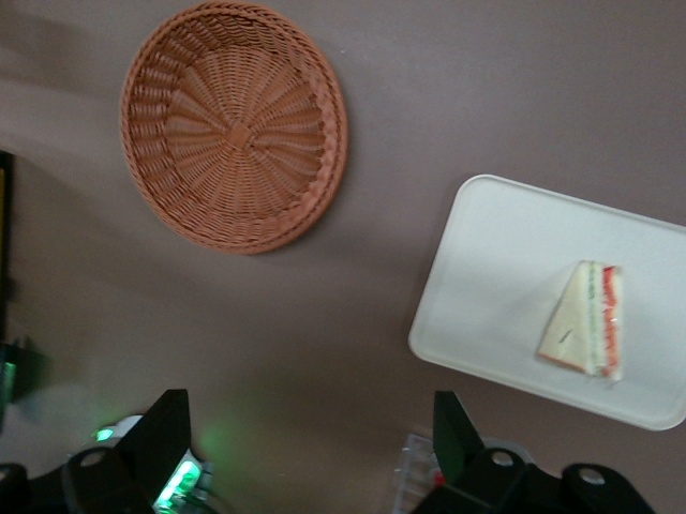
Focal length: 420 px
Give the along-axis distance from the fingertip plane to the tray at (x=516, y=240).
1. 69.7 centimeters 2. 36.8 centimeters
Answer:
2
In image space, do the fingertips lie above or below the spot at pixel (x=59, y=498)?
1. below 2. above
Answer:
2
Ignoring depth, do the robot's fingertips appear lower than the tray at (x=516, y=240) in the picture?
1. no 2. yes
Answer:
2
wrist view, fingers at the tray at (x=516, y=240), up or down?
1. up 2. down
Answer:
1
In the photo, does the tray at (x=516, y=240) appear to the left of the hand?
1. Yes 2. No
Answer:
2
